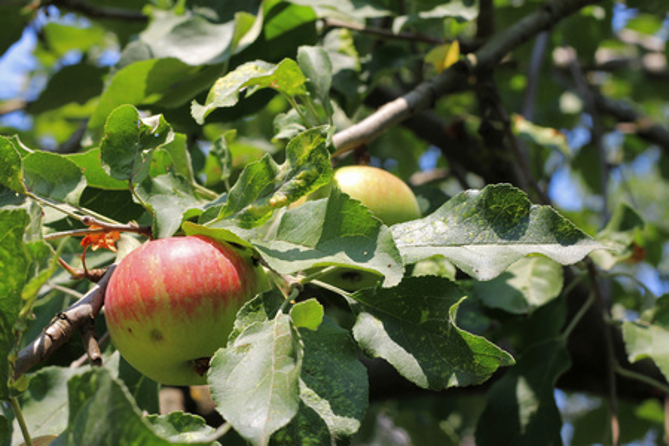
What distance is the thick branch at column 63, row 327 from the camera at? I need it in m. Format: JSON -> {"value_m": 0.469}
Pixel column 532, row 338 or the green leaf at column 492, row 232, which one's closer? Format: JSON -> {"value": "green leaf at column 492, row 232"}
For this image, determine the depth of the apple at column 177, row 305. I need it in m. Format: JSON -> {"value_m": 0.465}
